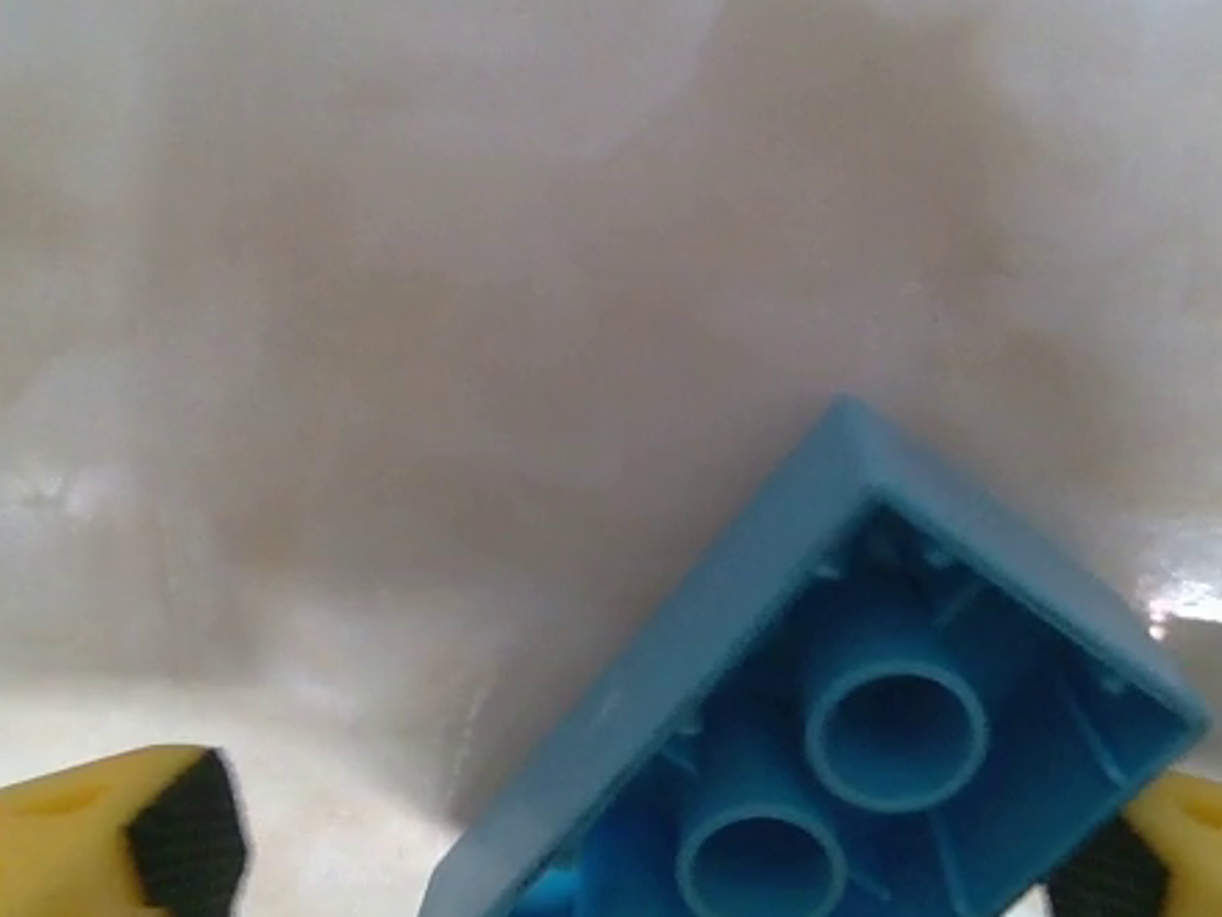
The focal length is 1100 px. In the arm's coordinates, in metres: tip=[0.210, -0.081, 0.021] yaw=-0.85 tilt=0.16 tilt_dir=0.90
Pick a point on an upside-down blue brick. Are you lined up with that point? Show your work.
Upside-down blue brick: pixel (845, 734)
Spot straight below the gripper: (640, 808)
Error right in the image ≈ 0.015 m
Error up in the image ≈ 0.013 m
Image right, in the arm's axes = (cos(yaw), sin(yaw)) = (cos(-0.85), sin(-0.85)) = (0.660, -0.751)
Image up, in the arm's axes = (-sin(yaw), cos(yaw)) = (0.751, 0.660)
Move = error right * image right + error up * image up = 0.015 * (0.660, -0.751) + 0.013 * (0.751, 0.660) = (0.020, -0.003) m
Target = tip + move = (0.210, -0.081) + (0.020, -0.003) = (0.230, -0.084) m
Distance to move = sqrt(0.020^2 + (-0.003)^2) = 0.02022 m
Lined up (within 0.02 m)? 0.02022 >= 0.02, so no
